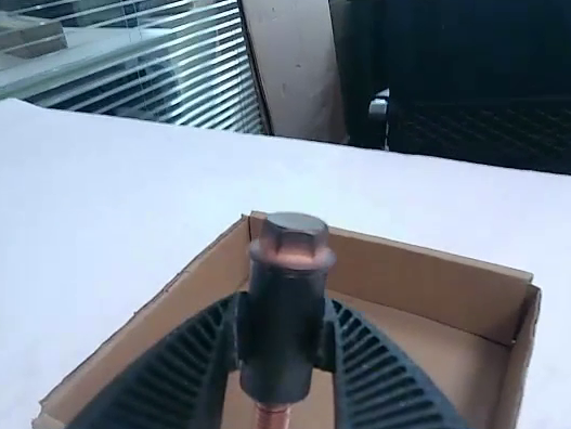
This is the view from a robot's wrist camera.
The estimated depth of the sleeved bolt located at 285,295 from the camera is 112 millimetres.
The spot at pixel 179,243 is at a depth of 393 millimetres.
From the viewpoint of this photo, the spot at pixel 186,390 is 92 millimetres away.
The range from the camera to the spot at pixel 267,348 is 118 millimetres.
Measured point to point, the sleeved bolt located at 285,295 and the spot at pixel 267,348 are 15 millimetres apart.
